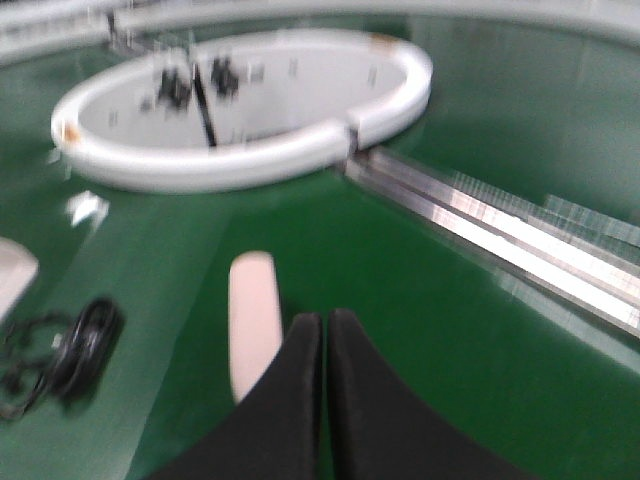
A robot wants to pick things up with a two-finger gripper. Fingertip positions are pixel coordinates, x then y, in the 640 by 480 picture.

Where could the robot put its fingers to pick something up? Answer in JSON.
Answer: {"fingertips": [[43, 353], [118, 365]]}

